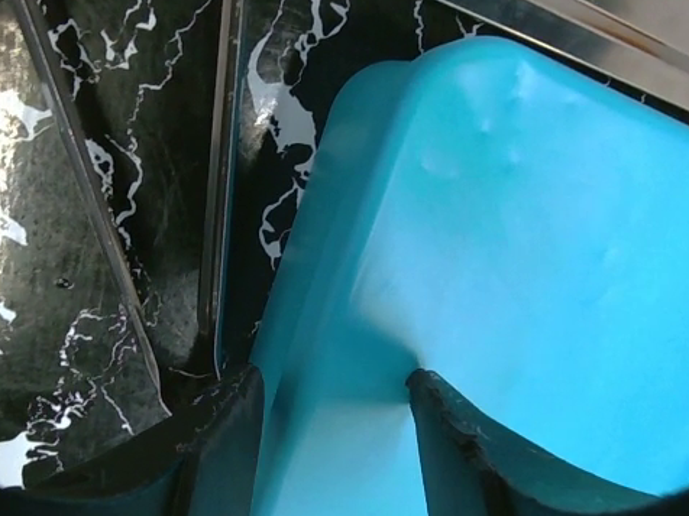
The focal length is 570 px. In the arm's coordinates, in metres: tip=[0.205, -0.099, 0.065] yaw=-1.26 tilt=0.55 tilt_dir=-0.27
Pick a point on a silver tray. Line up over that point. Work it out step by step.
Silver tray: at (643, 19)
Where the gripper would land: (340, 380)
Offset right in the image: about 0.130 m
Offset up in the image: about 0.093 m
Image right, in the arm's axes = (cos(yaw), sin(yaw)) = (cos(-1.26), sin(-1.26)) = (0.306, -0.952)
Image up, in the arm's axes = (-sin(yaw), cos(yaw)) = (0.952, 0.306)
Move = offset right * image right + offset up * image up = 0.130 * (0.306, -0.952) + 0.093 * (0.952, 0.306) = (0.128, -0.095) m
New position = tip + move = (0.205, -0.099) + (0.128, -0.095) = (0.333, -0.194) m
Length of the move = sqrt(0.128^2 + (-0.095)^2) = 0.159 m
Lined up before the move (within 0.02 m)? 0.159 >= 0.02, so no
